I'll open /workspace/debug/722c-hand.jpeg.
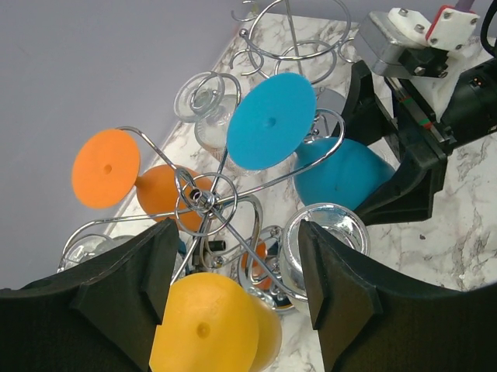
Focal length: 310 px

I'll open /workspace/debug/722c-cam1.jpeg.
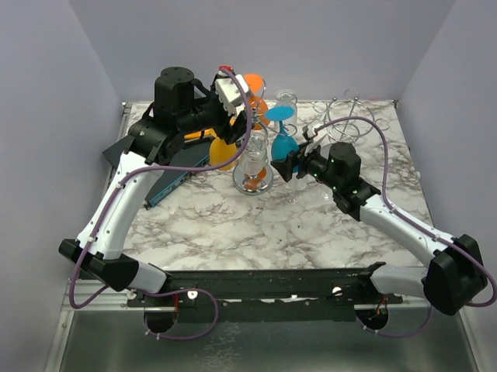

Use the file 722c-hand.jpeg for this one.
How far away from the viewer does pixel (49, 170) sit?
530 mm
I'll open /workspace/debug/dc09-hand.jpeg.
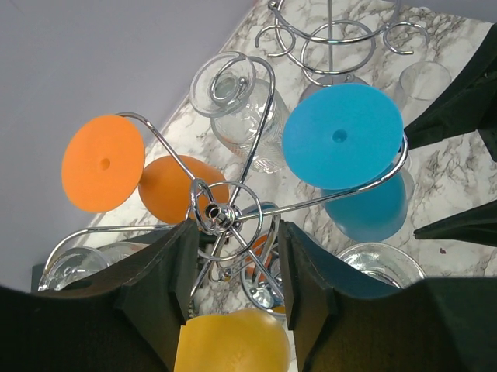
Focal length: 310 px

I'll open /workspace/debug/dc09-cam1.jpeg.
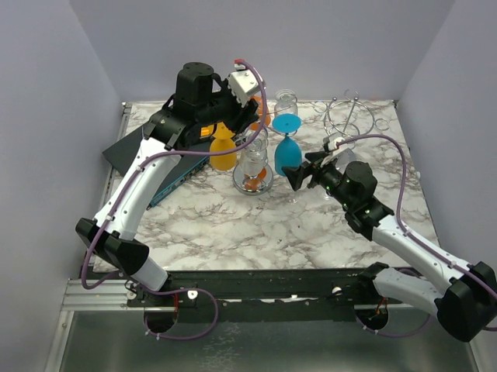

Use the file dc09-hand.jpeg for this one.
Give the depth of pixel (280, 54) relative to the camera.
622 mm
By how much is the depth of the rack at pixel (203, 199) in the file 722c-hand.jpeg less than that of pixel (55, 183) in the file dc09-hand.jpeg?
285 mm
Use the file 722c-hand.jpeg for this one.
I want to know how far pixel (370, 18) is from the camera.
195 mm
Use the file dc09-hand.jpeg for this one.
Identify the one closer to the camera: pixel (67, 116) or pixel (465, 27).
Pixel (67, 116)
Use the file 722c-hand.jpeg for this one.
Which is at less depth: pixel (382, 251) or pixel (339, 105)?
Pixel (382, 251)
